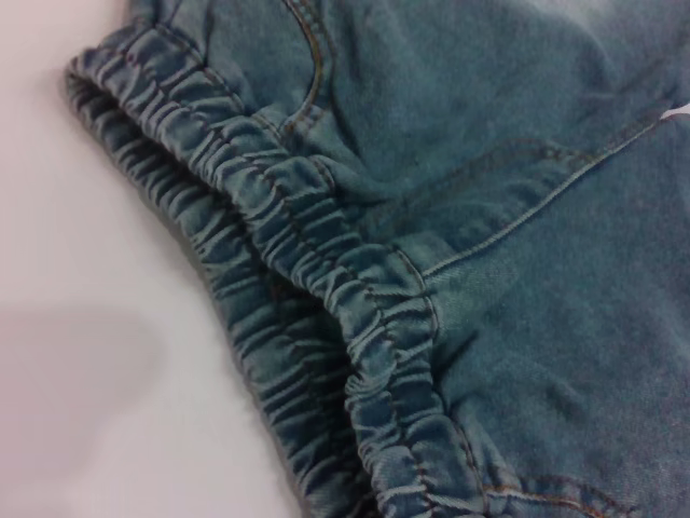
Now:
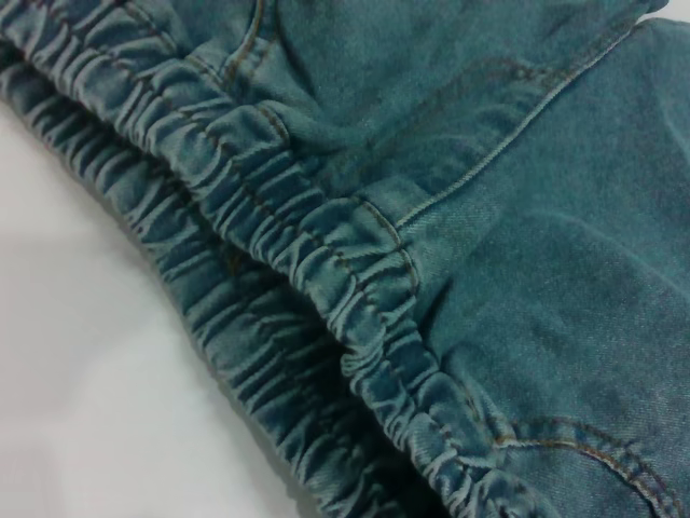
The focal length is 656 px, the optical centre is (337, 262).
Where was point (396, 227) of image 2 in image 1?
[422, 275]
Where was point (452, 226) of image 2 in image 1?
[475, 279]
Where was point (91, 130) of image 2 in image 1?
[168, 167]
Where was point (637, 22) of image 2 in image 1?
[662, 116]
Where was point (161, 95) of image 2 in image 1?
[228, 143]
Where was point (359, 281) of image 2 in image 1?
[383, 316]
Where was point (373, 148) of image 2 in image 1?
[409, 205]
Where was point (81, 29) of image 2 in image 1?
[166, 86]
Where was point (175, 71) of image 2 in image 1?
[241, 125]
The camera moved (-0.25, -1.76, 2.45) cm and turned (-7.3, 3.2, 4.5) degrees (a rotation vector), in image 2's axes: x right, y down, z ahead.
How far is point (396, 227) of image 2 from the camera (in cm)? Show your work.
Same point in image 1: (422, 275)
Lens distortion: small
Corrected for the turn = (422, 275) rotated by (7.3, -3.2, -4.5) degrees = (383, 186)
Disparity in y = 186 - 227 = -41 px
Pixels from centre = 186 - 262 = -76 px
Depth = (focal length × move down - pixels from centre × move ahead) / disparity = (656 × (-1.76) - (-76) × 2.45) / (-41) = (-1154.56 - (-186.2)) / (-41) = -968.36 / (-41) = 23.6 cm
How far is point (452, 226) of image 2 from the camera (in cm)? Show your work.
Same point in image 1: (475, 279)
Lens distortion: small
Corrected for the turn = (475, 279) rotated by (7.3, -3.2, -4.5) degrees = (435, 186)
Disparity in y = 186 - 226 = -40 px
Pixels from centre = 186 - 262 = -76 px
Depth = (focal length × move down - pixels from centre × move ahead) / disparity = (656 × (-1.76) - (-76) × 2.45) / (-40) = (-1154.56 - (-186.2)) / (-40) = -968.36 / (-40) = 24.2 cm
